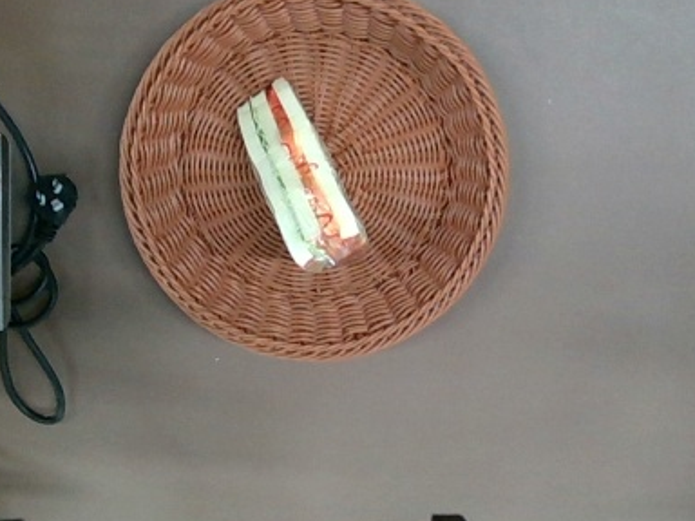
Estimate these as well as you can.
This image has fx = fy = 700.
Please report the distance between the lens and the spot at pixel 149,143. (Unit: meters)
Roughly 0.529 meters from the viewpoint.
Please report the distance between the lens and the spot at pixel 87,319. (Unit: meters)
Roughly 0.610 meters from the viewpoint.
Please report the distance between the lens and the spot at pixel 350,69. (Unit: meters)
Roughly 0.545 meters from the viewpoint.
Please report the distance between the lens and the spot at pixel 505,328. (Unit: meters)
Roughly 0.622 meters from the viewpoint.
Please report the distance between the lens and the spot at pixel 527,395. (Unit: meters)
Roughly 0.640 meters from the viewpoint.
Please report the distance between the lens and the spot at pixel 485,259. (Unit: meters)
Roughly 0.548 meters from the viewpoint.
